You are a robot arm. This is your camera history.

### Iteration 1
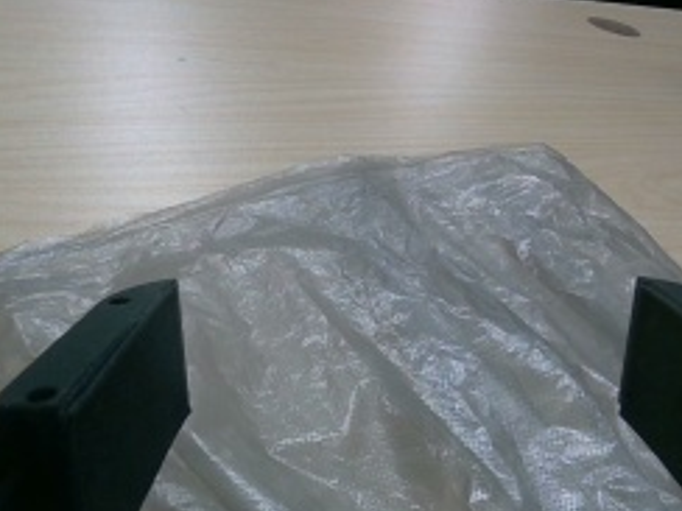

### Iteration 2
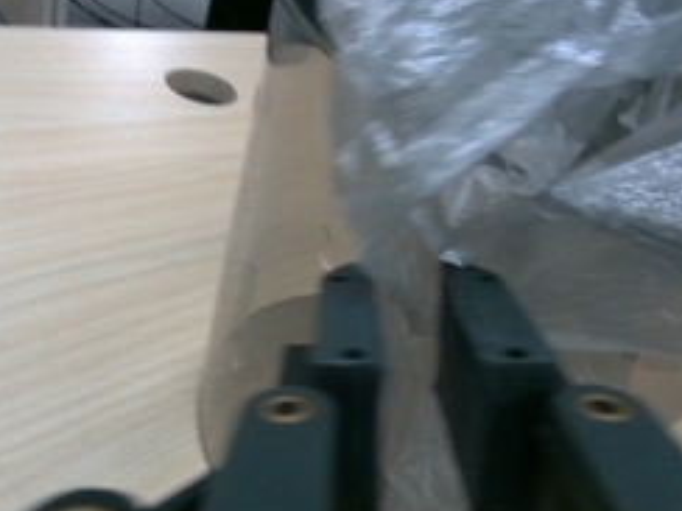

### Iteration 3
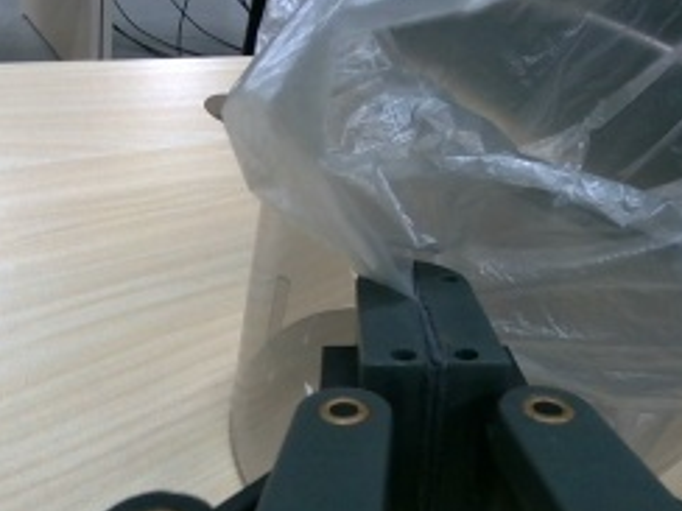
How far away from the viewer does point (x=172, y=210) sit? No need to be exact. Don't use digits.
Three hundred twenty-six millimetres.
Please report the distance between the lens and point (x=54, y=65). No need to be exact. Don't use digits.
Four hundred thirteen millimetres.
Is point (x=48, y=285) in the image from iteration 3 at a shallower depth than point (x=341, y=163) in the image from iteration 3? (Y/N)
N.
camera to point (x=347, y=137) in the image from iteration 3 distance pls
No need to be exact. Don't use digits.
One hundred five millimetres.
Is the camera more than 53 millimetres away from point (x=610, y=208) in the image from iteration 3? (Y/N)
Y.
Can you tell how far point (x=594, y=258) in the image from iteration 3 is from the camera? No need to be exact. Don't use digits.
One hundred nine millimetres.
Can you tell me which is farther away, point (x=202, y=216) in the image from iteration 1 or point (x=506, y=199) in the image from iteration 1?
Point (x=506, y=199) in the image from iteration 1.
